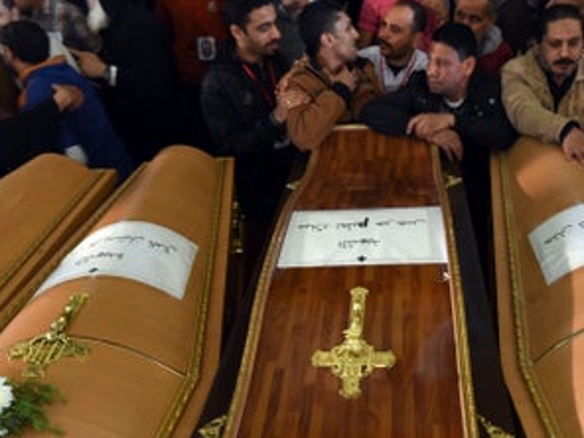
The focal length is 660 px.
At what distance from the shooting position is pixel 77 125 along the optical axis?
357 cm

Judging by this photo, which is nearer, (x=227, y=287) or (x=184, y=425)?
(x=184, y=425)

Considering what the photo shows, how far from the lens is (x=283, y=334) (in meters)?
1.94

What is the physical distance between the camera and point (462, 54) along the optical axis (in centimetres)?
295

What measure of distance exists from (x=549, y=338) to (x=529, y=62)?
5.46 feet

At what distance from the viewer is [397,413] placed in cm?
159

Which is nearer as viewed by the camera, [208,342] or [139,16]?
[208,342]

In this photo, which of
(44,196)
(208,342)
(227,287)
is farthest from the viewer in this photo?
(44,196)

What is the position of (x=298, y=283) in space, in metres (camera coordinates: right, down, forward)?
(0.03, 0.21, 2.16)

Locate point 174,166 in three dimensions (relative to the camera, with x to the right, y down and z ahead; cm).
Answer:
(-51, -23, 307)

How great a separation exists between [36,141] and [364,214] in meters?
1.68

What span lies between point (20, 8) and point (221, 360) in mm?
3429

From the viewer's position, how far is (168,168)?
3.04 m

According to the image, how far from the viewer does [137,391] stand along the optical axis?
1804mm

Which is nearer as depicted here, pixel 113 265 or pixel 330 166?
pixel 113 265

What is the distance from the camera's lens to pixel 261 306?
6.78ft

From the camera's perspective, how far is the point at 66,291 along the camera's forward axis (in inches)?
84.9

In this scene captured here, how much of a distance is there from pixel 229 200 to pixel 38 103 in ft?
3.73

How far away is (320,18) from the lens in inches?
120

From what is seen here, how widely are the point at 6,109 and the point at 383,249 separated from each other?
284cm

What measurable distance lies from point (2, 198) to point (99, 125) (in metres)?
0.84

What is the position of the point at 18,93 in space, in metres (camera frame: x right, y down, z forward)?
(-1.62, -0.74, 4.26)

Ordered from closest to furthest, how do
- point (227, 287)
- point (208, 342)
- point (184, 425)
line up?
point (184, 425) → point (208, 342) → point (227, 287)
